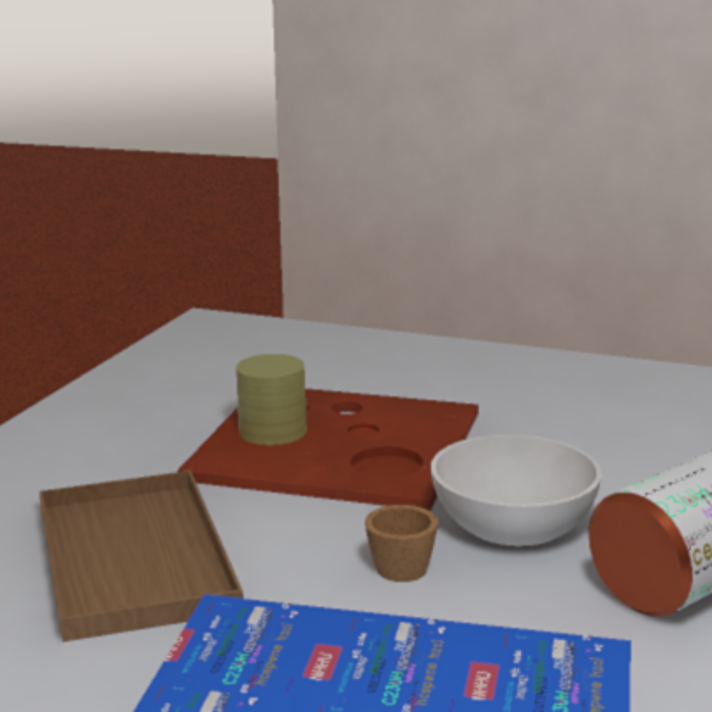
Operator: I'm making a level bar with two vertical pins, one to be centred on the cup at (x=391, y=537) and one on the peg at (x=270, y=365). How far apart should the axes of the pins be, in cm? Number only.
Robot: 21.9
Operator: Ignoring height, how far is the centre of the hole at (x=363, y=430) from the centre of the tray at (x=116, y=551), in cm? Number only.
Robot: 23.5
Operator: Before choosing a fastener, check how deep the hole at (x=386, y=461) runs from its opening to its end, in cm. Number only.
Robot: 0.7
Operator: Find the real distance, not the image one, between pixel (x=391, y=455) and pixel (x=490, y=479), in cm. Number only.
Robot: 10.0
